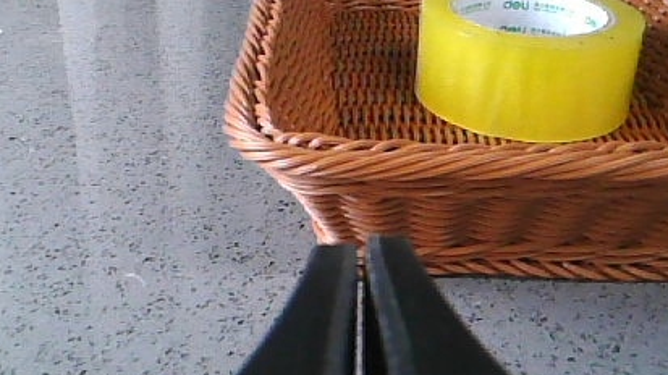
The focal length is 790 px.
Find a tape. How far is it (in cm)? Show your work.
Location: (524, 58)
Opposite edges: (417, 51), (635, 69)
Size in pixels = sqrt((635 - 417)^2 + (69 - 51)^2) = 219 px
Real size ≈ 10.4 cm
Distance from the camera = focal length * real size / size in pixels = 790 * 10.4 / 219 = 37.5 cm
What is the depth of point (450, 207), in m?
0.259
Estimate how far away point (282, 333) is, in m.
0.086
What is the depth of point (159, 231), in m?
0.319
